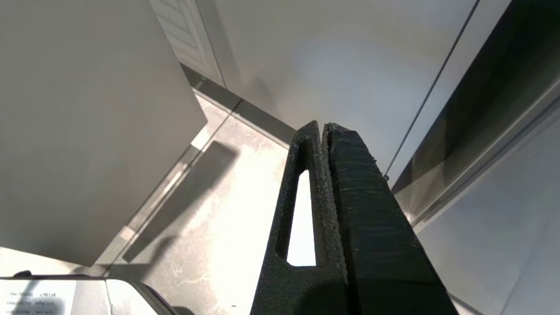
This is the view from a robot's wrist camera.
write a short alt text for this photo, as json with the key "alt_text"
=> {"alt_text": "a black gripper pointing past pale grey panels toward a sunlit floor"}
How far away from the viewer does the spot at pixel column 125, row 57 sit? (Unit: millimeters)
=> 452
Of the spot at pixel column 503, row 22 and the spot at pixel column 159, row 306, which sits deeper in the scene?
=> spot at pixel column 159, row 306
is the spot at pixel column 204, row 159 closer than 400 millimeters to the camera
Return a boolean.
=> False
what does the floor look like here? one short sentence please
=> it's a pale floor with bright light and shadows falling across it.
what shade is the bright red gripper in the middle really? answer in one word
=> black
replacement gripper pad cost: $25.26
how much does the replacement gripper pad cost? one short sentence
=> the replacement gripper pad costs $25.26.
Depth estimate for the cabinet doors @ column 330, row 16, please. (Unit: millimeters)
=> 403
